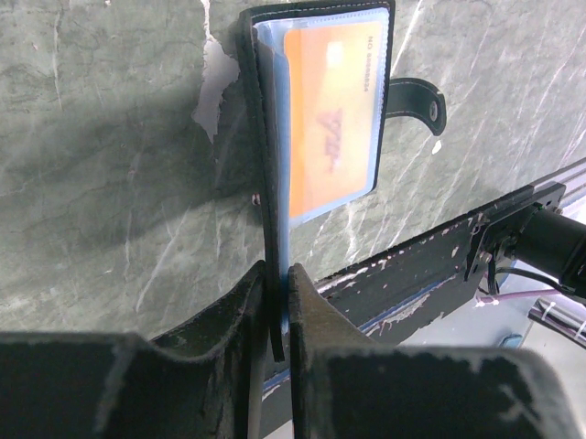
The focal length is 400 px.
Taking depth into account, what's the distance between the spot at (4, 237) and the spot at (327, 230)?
158 mm
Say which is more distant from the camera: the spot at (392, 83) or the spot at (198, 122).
the spot at (392, 83)
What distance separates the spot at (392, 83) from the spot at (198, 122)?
112 mm
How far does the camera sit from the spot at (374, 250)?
281 mm
